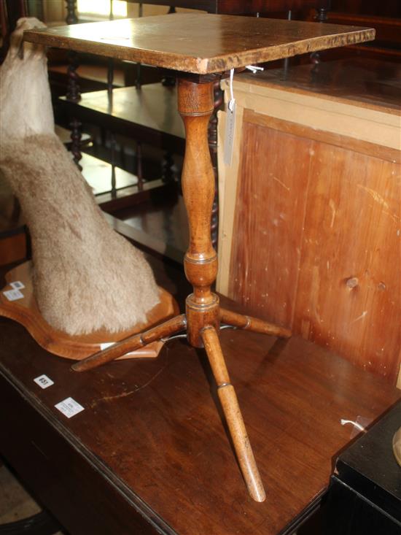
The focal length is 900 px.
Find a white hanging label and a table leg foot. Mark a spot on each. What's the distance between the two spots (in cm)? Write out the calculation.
White hanging label: at (230, 125), depth ≈ 136.2 cm
Table leg foot: at (233, 414), depth ≈ 128.6 cm
Gap in the image plane ≈ 42.7 cm
Depth gap = 136.2 - 128.6 = 7.6 cm
Total distance = √(gap in the image plane² + depth gap²) = √(42.7² + 7.6²) = 43.4 cm
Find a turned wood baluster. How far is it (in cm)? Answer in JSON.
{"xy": [197, 208], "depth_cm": 128.4}
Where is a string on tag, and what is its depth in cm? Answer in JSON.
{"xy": [231, 91], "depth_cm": 130.1}
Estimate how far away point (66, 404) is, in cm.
141.6
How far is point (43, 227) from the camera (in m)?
1.490
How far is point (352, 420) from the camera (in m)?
1.390
